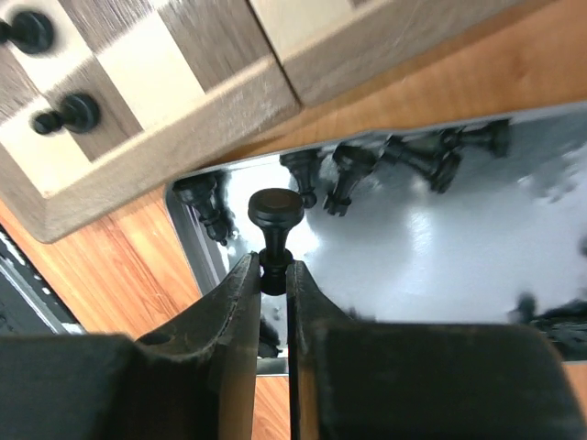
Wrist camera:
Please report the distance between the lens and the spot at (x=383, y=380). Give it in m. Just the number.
0.031
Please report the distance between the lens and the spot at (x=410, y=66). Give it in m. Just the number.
0.147
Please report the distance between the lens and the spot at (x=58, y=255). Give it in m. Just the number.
0.219
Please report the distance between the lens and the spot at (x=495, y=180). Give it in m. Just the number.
0.158
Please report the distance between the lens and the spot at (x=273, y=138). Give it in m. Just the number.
0.168
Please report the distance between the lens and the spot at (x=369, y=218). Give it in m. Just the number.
0.175
